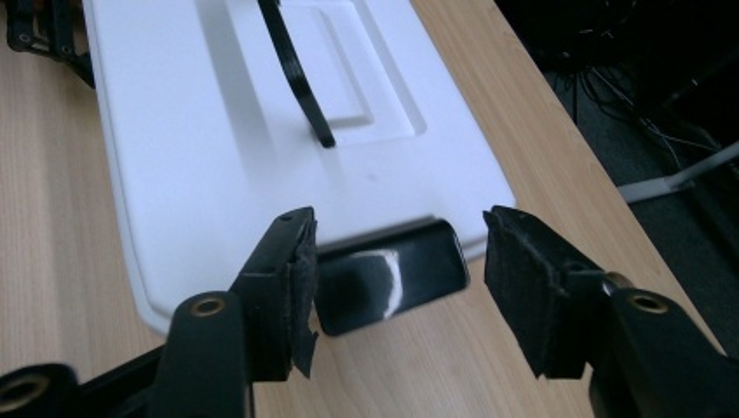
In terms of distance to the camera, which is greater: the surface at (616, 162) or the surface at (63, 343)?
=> the surface at (616, 162)
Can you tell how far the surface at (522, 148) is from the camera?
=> 16.4 inches
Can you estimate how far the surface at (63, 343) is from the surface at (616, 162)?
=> 64.0 inches
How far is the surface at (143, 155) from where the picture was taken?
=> 5.9 inches
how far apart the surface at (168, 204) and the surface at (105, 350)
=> 6.5 inches
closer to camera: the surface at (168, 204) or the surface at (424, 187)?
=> the surface at (168, 204)
